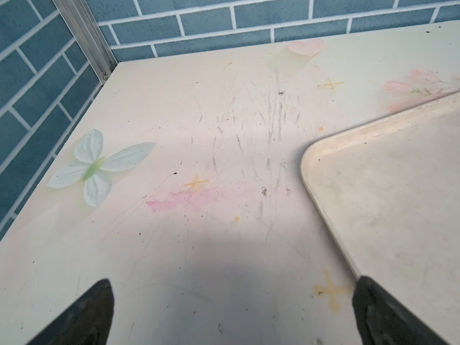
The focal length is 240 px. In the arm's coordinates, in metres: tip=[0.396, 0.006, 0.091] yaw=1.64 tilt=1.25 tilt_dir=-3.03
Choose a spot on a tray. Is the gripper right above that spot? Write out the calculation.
Tray: pixel (451, 191)
Going straight down, the gripper lands at: (251, 326)
Gap right in the picture ≈ 0.161 m
Gap up in the picture ≈ 0.075 m
Picture right, in the arm's axes = (cos(yaw), sin(yaw)) = (cos(1.64), sin(1.64)) = (-0.069, 0.998)
Picture up, in the arm's axes = (-sin(yaw), cos(yaw)) = (-0.998, -0.069)
Move = gap right × picture right + gap up × picture up = 0.161 × (-0.069, 0.998) + 0.075 × (-0.998, -0.069) = (-0.086, 0.156) m
Target = tip + move = (0.396, 0.006) + (-0.086, 0.156) = (0.310, 0.162) m
Length of the move = √((-0.086)² + 0.156²) = 0.178 m
Lined up (within 0.02 m)? 0.178 ≥ 0.02, so no
